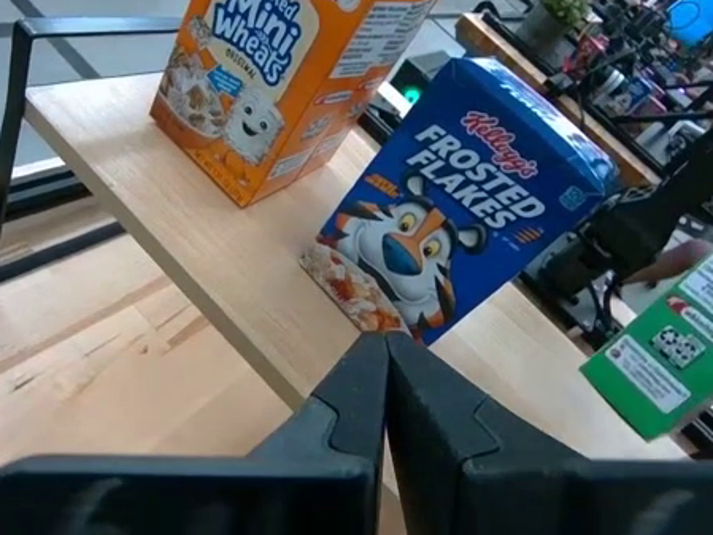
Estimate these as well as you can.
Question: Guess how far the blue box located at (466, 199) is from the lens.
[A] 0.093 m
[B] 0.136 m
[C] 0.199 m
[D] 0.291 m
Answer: C

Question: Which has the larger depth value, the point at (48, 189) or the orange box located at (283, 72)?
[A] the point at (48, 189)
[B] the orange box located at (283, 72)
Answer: A

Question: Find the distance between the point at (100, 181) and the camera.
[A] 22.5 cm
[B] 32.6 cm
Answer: A

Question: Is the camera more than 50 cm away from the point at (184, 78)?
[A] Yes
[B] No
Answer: B

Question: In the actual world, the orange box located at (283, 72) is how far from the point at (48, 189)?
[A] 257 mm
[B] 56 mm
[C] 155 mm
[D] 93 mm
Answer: A

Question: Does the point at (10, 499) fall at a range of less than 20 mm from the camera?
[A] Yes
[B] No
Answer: B

